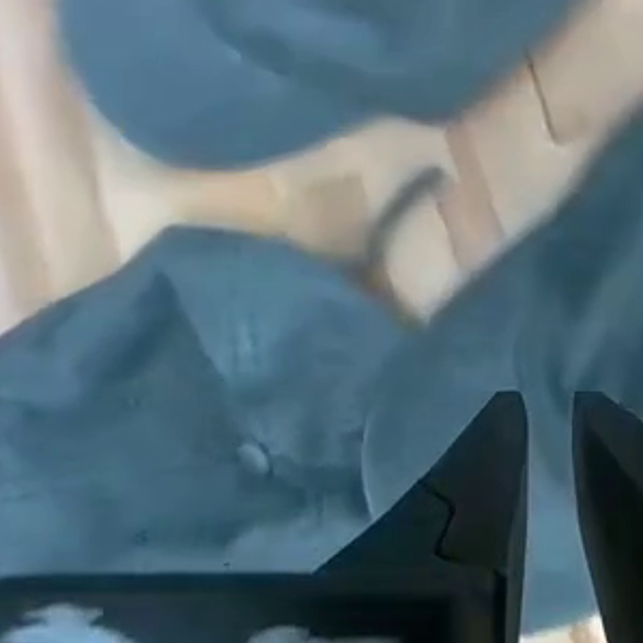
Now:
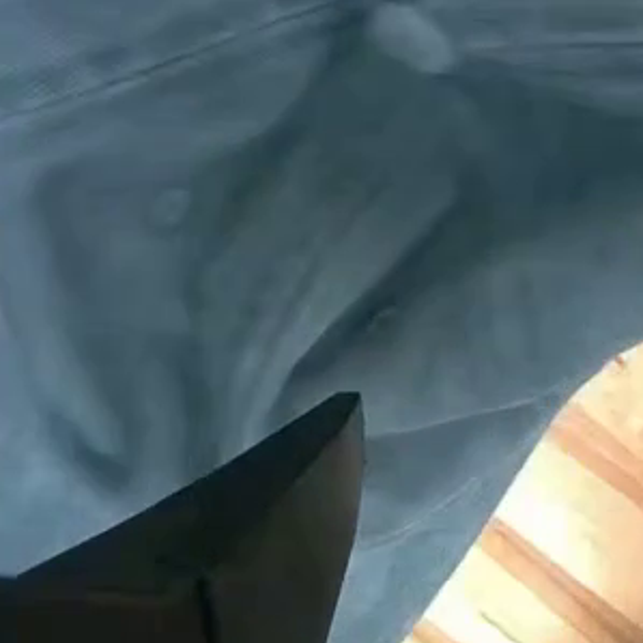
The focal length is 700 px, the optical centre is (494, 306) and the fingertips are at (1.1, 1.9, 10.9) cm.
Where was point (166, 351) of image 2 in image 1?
[628, 359]
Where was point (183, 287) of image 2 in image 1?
out of view
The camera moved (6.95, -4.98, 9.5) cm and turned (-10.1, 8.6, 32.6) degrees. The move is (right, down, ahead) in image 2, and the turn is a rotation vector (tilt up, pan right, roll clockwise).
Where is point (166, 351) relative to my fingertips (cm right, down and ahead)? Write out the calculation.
In image 1: (628, 359)
Lens distortion: small
With the camera's turn undone = (628, 359) rotated by (10.1, -8.6, -32.6) degrees = (500, 191)
Parallax in x = 500 - 166 = 334 px
Pixels from centre = 500 - 494 = 6 px
Depth = (focal length * move right - pixels from centre * move ahead) / parallax = (700 * 6.95 - 6 * 9.5) / 334 = (4865 - 57) / 334 = 4808 / 334 = 14.4 cm
Right of the camera = (x - centre x) * depth / focal length = (166 - 494) * 14.4 / 700 = -6.7 cm
Down from the camera = (y - centre y) * depth / focal length = (351 - 306) * 14.4 / 700 = 0.9 cm
Offset = (right, down, depth) - fingertips = (-6.7, 0.9, 14.4) - (1.1, 1.9, 10.9) = (-7.8, -1.0, 3.5) cm
Would the fingertips close on that exact spot? no
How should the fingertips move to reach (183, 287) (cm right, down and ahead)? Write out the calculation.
In image 1: out of view, so can't triangulate
Depth by eye ≈ 14.6 cm
Right of the camera = (x - centre x) * depth / focal length = (183 - 494) * 14.6 / 700 = -6.5 cm
Down from the camera = (y - centre y) * depth / focal length = (287 - 306) * 14.6 / 700 = -0.4 cm
Offset = (right, down, depth) - fingertips = (-6.5, -0.4, 14.6) - (1.1, 1.9, 10.9) = (-7.6, -2.3, 3.7) cm
Would the fingertips close on that exact spot? no
